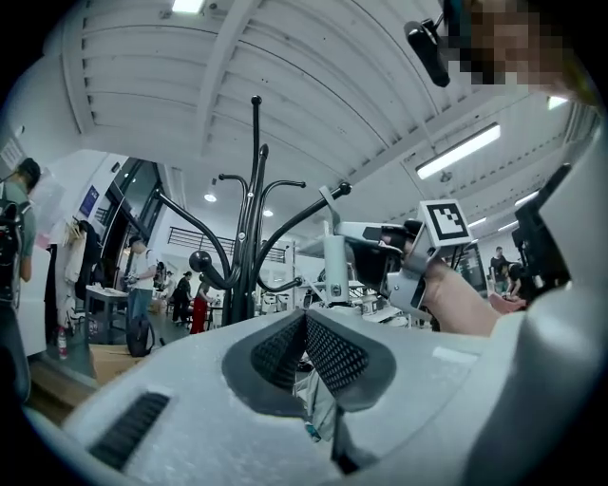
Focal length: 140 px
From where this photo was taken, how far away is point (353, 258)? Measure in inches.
9.0 inches

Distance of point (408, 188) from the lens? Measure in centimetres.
207.3 centimetres

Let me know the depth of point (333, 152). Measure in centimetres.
155.9 centimetres

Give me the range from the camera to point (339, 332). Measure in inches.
2.8 inches

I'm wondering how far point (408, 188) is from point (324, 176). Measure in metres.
1.518 metres

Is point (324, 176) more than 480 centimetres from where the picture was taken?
no

